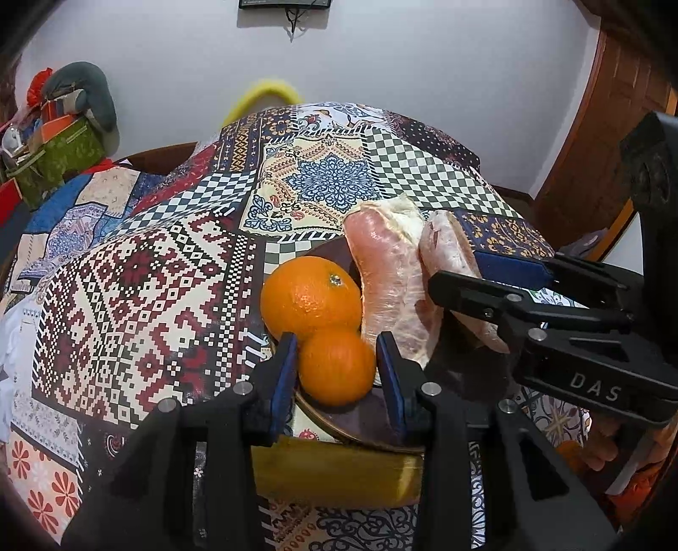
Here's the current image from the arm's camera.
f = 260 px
Let me know how far beyond pixel 183,354 pixel 463,114 sits along the viewing direction.
Answer: Roughly 108.1 centimeters.
Between pixel 267,324 and pixel 340,199, what's closest to the camera?
Answer: Pixel 267,324.
Tell me how far into the scene pixel 231,104 sits, measured from the camera.
Answer: Roughly 100.3 centimeters.
Quick one: depth of pixel 290,96?
Answer: Roughly 103.9 centimeters.
camera to pixel 313,493 distance pls
Answer: Roughly 8.6 centimeters.
